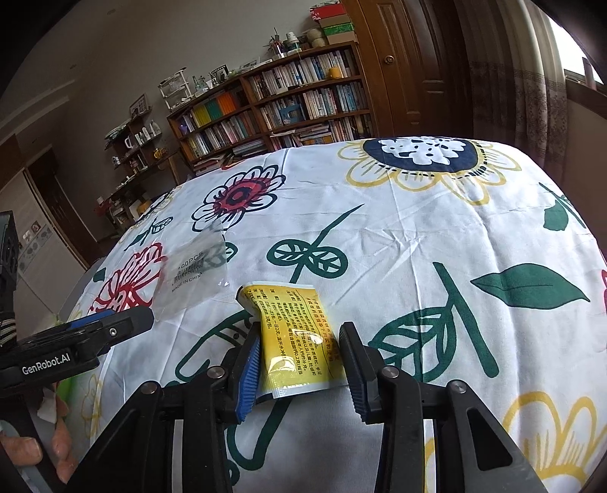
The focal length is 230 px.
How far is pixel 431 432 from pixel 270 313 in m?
0.10

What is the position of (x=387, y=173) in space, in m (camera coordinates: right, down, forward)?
(0.089, -0.100, 0.226)

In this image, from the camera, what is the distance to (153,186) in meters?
2.26

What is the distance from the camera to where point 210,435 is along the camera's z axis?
0.157 ft

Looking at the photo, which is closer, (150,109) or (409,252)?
(409,252)

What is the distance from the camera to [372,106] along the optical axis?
4.043ft

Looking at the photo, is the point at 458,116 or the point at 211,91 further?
the point at 211,91

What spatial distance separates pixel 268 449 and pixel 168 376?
0.10 metres

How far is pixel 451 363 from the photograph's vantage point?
96mm

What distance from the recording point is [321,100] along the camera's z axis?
1.30m

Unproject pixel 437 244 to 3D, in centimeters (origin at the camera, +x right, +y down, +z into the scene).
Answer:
(9.4, -1.6, 14.7)

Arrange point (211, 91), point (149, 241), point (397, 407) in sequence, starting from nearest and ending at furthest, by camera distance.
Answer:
point (397, 407) < point (149, 241) < point (211, 91)

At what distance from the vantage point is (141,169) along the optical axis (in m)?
1.98

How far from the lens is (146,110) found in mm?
1521

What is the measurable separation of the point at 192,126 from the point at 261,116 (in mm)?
684

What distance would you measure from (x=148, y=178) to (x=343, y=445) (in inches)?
120.86

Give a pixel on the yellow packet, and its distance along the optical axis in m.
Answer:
(294, 338), 0.109 m

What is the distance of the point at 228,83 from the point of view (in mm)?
1243
